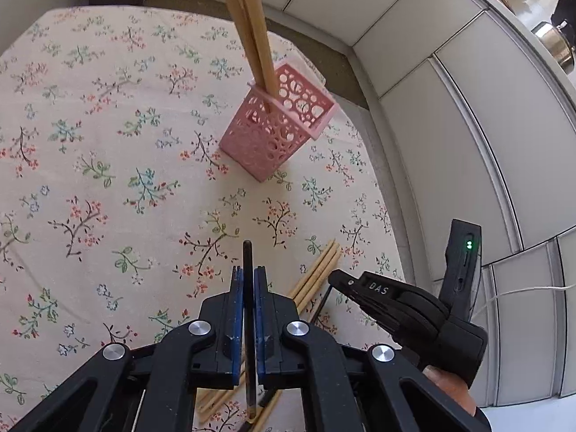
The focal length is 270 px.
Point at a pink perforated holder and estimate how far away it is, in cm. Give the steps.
Position in the image: (266, 131)
Edges: (245, 98), (301, 144)
Size in the image = √((301 - 245)² + (144 - 98)²) = 72 px
Actual size ≈ 6.7 cm
Depth = focal length × actual size / size in the image = 270 × 6.7 / 72 = 25.1 cm
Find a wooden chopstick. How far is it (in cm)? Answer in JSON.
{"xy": [251, 5], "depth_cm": 14.1}
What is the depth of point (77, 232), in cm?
20.3
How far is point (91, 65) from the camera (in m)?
0.267
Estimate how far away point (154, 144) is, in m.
0.269
